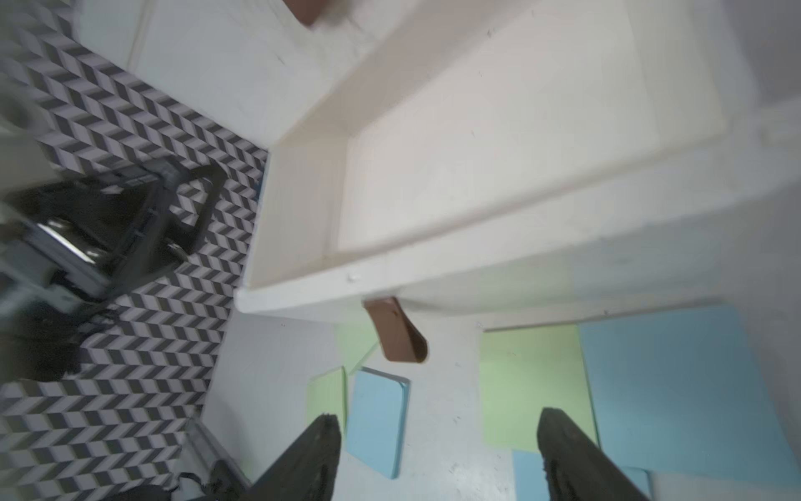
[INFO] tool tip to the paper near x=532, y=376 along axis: 3.2 inches.
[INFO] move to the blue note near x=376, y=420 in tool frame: 1.7 inches to the left / 6.6 inches down / 4.6 inches forward.
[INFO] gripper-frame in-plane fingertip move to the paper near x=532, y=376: 3.1 inches to the right / 2.7 inches down.
